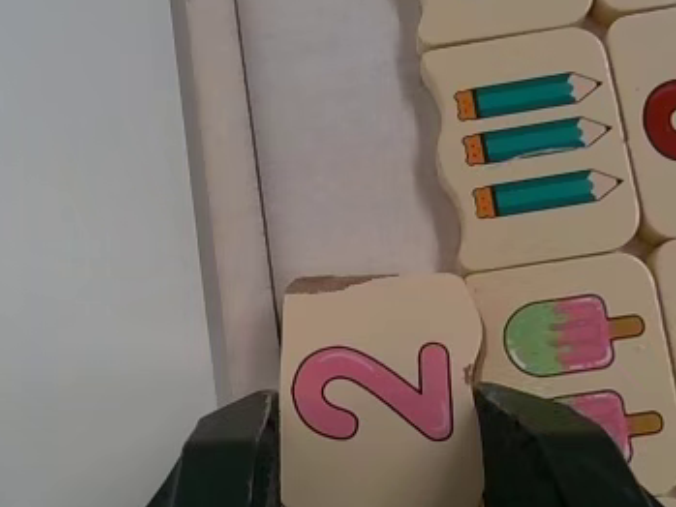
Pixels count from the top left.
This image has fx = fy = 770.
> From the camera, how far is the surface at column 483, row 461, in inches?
3.7
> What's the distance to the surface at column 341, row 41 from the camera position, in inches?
5.0
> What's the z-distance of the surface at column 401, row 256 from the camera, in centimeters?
11.8
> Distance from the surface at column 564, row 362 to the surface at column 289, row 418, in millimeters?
43
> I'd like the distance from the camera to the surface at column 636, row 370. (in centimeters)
11.1
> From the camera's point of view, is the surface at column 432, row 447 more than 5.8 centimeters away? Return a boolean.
True
